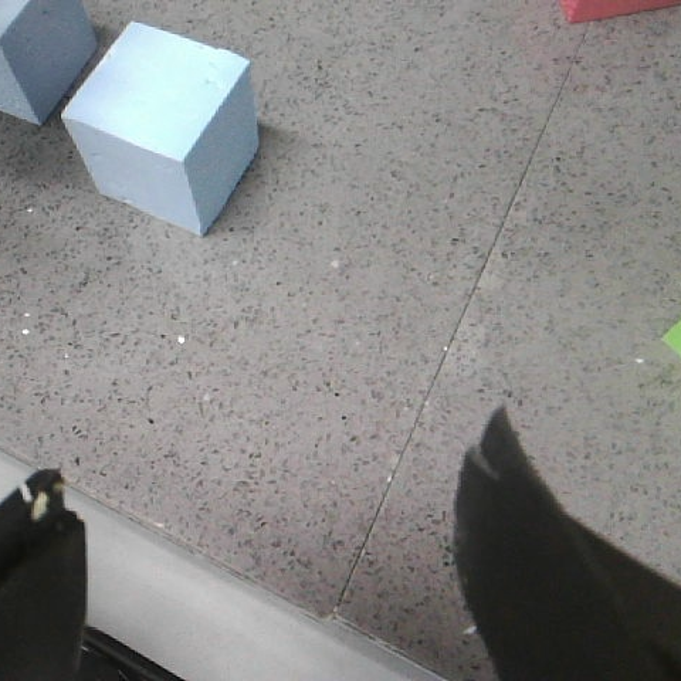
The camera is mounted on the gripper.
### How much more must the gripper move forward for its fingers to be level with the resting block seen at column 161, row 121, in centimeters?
20.7

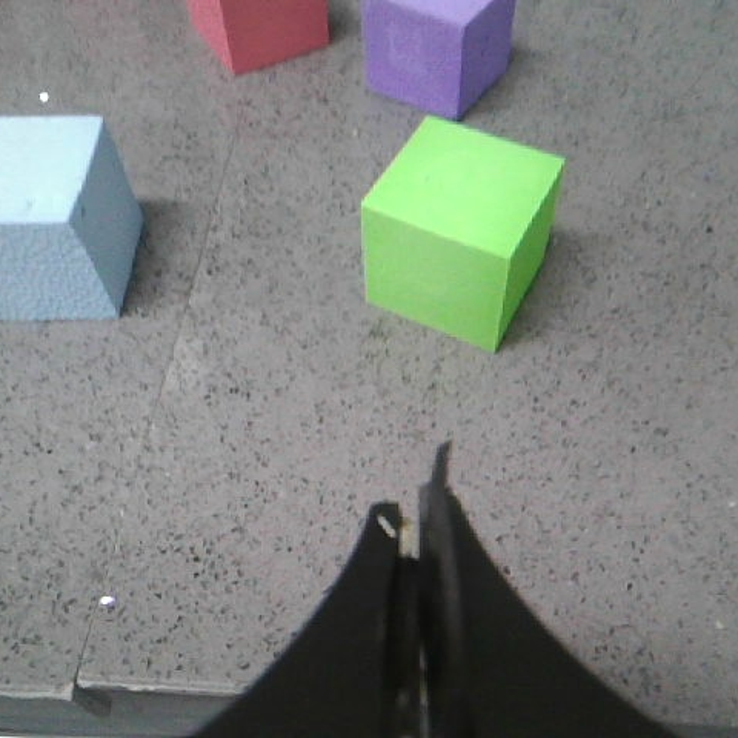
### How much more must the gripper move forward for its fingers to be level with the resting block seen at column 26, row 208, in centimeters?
18.5

